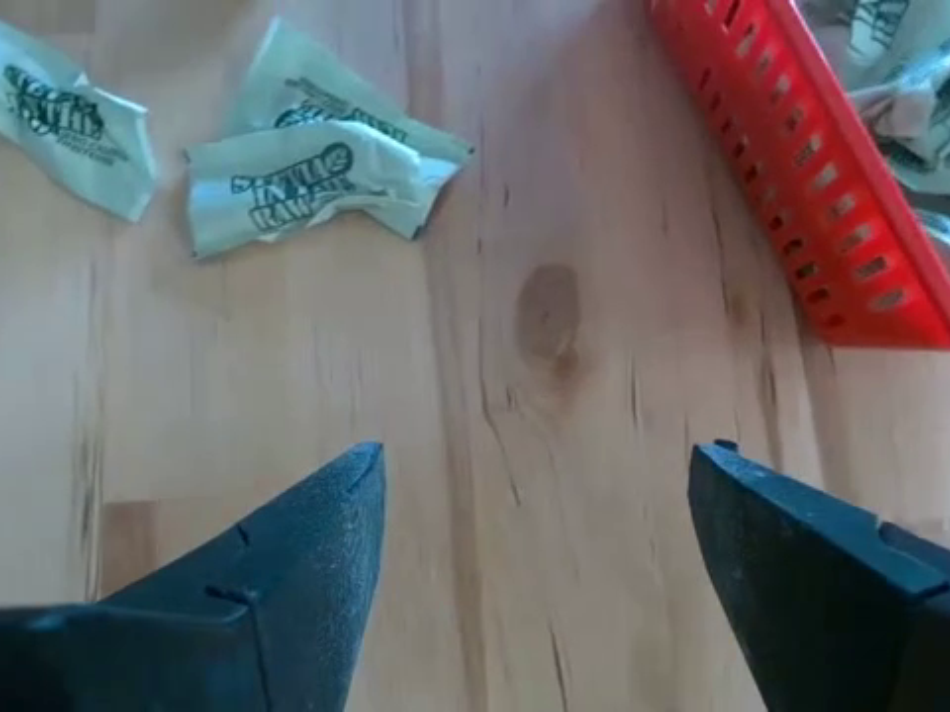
To center the red basket at (877, 293) on the gripper's axis, what sideways and vertical motion is required?
A. right by 7 cm / up by 2 cm
B. left by 7 cm / down by 2 cm
C. right by 7 cm / down by 2 cm
D. left by 7 cm / up by 2 cm
Answer: A. right by 7 cm / up by 2 cm
How far does the packet at (76, 127) sit from the gripper fingertips?
A. 48 cm
B. 33 cm
C. 22 cm
D. 15 cm
Answer: D. 15 cm
how far away is the red basket at (877, 293) from the camera in this shot
A. 13 cm
B. 4 cm
C. 7 cm
D. 24 cm
Answer: A. 13 cm
